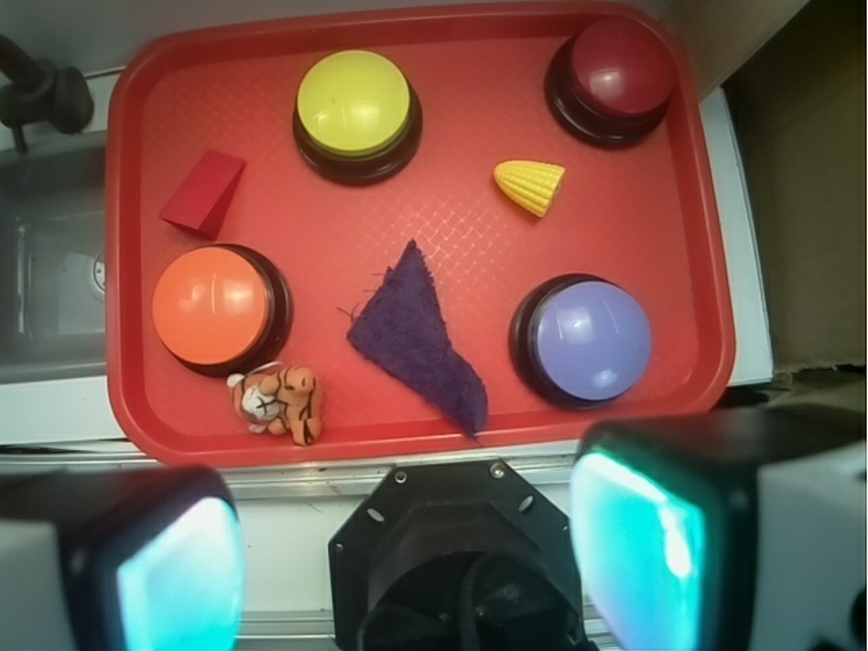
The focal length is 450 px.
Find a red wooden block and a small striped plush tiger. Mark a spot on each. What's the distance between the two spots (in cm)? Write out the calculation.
Red wooden block: pixel (205, 191), depth: about 30.9 cm
Small striped plush tiger: pixel (281, 399), depth: about 28.3 cm
Offset across the image: about 15.5 cm
Depth offset = 30.9 - 28.3 = 2.6 cm
Distance = sqrt(offset across the image^2 + depth offset^2) = sqrt(15.5^2 + 2.6^2) = 15.7 cm
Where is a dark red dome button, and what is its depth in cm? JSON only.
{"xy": [619, 75], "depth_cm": 28.7}
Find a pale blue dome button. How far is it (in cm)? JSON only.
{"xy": [586, 339], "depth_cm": 27.2}
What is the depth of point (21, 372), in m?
0.318
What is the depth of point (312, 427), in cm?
29.0
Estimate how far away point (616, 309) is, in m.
0.273
